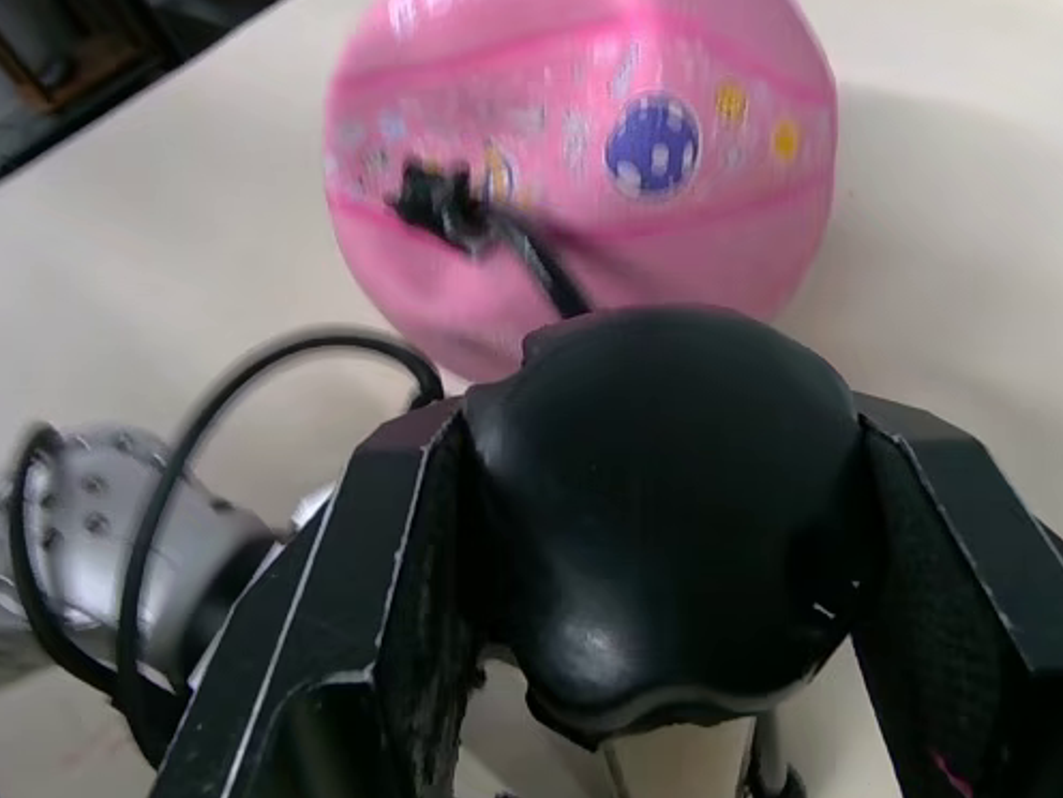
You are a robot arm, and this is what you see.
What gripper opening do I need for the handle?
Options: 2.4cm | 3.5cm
3.5cm
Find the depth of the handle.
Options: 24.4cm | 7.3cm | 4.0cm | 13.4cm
7.3cm
